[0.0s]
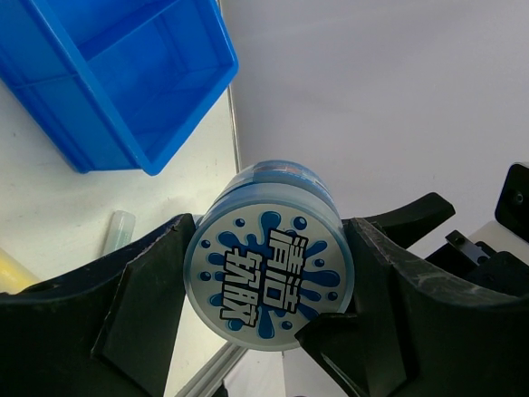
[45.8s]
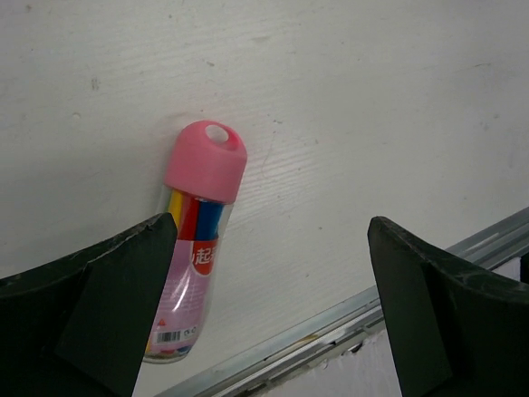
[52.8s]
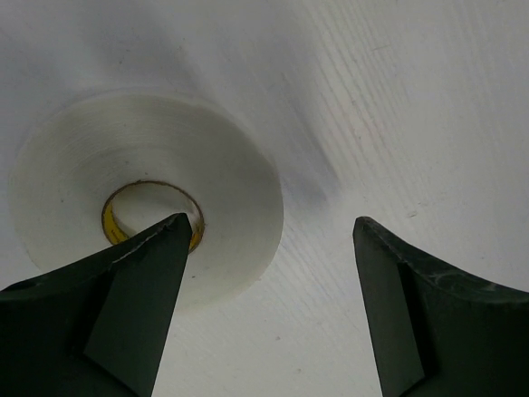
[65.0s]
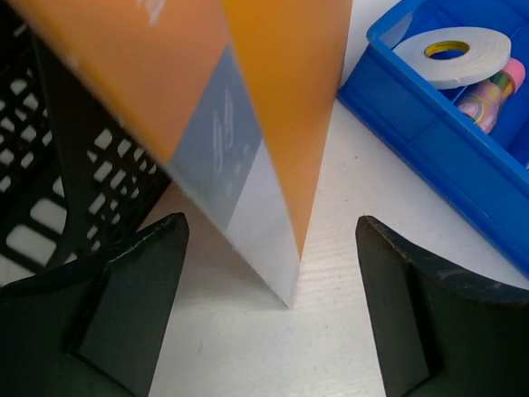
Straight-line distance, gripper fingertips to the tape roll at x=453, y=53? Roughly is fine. 31 cm
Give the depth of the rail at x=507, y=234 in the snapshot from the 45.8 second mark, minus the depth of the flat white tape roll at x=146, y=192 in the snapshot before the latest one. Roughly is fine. 21 cm
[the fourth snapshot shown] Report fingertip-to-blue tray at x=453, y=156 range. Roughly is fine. 22 cm
